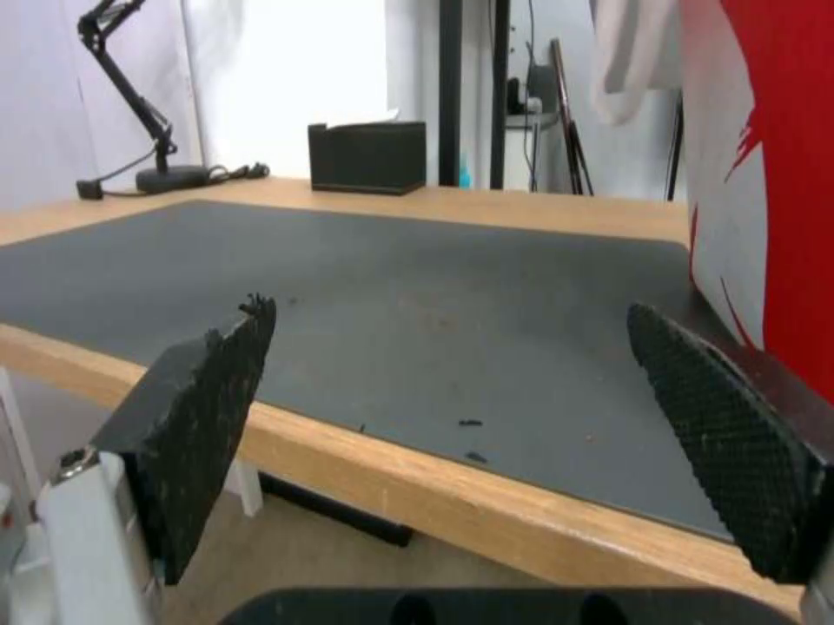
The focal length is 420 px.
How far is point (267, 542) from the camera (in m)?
1.272
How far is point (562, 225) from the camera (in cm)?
59.5
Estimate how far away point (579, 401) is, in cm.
26.5
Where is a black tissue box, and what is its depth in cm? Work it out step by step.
Location: (360, 157)
Endpoints: (310, 158), (426, 158)
Size in pixels = 426 - 310 = 116 px
True size: about 22.6 cm
Depth = focal length * true size / size in pixels = 420 * 22.6 / 116 = 81.8 cm
